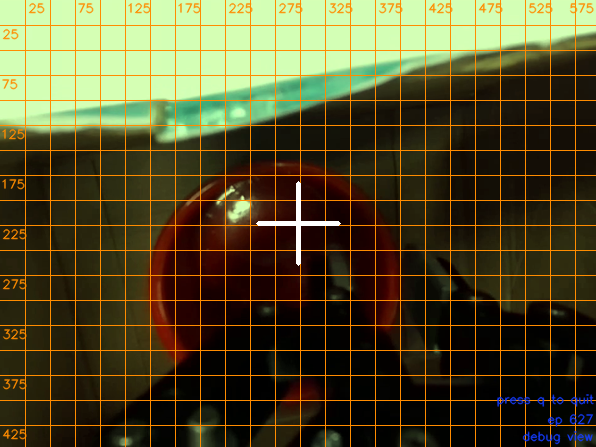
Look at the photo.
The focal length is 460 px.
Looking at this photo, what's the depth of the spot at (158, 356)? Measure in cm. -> 25.8cm
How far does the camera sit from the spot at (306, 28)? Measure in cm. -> 24.7cm
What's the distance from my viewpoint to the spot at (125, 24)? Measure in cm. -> 23.9cm
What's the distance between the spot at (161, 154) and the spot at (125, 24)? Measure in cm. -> 7.1cm
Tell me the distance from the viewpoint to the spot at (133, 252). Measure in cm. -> 24.7cm
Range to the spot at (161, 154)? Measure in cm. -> 23.9cm
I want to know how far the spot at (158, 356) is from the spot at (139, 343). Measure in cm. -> 1.3cm
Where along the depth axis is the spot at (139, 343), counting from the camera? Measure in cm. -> 25.6cm
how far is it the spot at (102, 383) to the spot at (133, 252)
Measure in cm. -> 8.0cm
